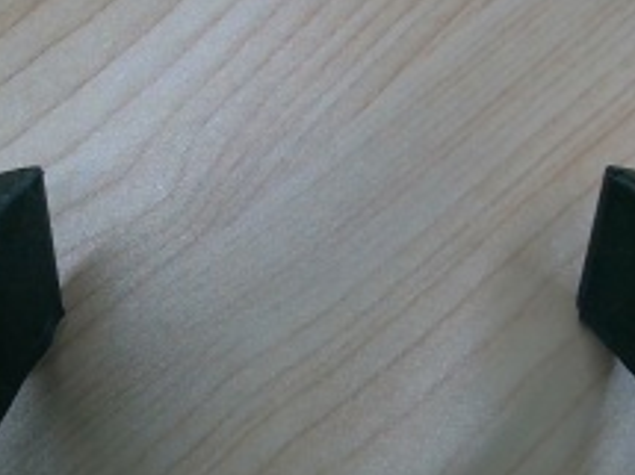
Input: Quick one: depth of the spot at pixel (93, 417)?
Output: 94 mm
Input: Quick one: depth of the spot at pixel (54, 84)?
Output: 114 mm
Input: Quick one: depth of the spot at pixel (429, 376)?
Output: 99 mm
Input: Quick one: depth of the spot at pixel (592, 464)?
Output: 96 mm
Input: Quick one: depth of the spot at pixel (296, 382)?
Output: 98 mm
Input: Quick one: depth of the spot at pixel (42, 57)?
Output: 116 mm
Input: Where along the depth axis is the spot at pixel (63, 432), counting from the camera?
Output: 92 mm
